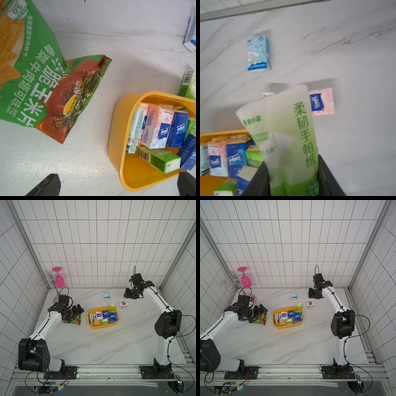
TCP lateral offset to the crinkly green-and-orange snack bag located at (30,75) (mm; positive means right): -79
Up/down to aim the jaws at the crinkly green-and-orange snack bag located at (30,75) (camera frame): up
the crinkly green-and-orange snack bag located at (30,75) depth estimate (mm): 117
gripper tip distance to the shallow yellow plastic tub located at (116,149) (mm): 112
